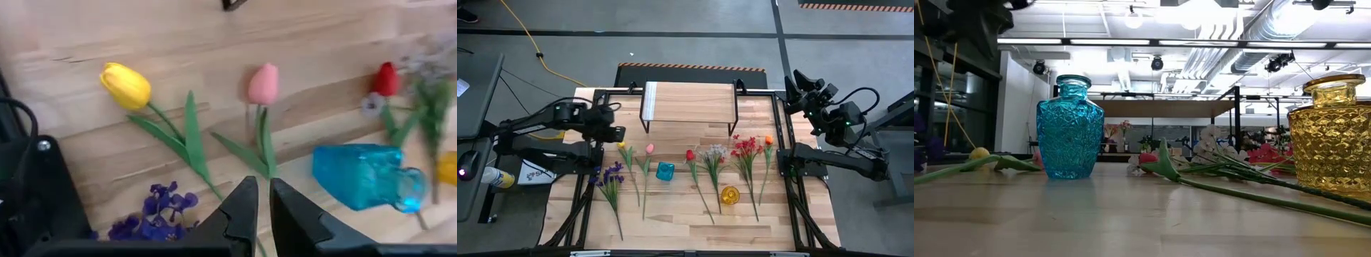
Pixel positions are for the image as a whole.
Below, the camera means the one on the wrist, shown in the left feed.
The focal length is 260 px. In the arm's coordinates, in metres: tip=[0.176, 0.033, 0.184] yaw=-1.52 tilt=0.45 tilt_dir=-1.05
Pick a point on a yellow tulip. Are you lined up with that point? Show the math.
Yellow tulip: at (126, 85)
Spot straight below the gripper: (185, 139)
Gap right in the image ~ -0.054 m
Gap up in the image ~ 0.055 m
Image right, in the arm's axes = (cos(yaw), sin(yaw)) = (cos(-1.52), sin(-1.52)) = (0.051, -0.999)
Image up, in the arm's axes = (-sin(yaw), cos(yaw)) = (0.999, 0.051)
Move = gap right * image right + gap up * image up = -0.054 * (0.051, -0.999) + 0.055 * (0.999, 0.051) = (0.052, 0.057) m
Goal = tip + move = (0.176, 0.033) + (0.052, 0.057) = (0.228, 0.090) m
Length of the move = sqrt(0.052**2 + 0.057**2) = 0.077 m
Lined up (within 0.02 m)? 0.077 >= 0.02, so no
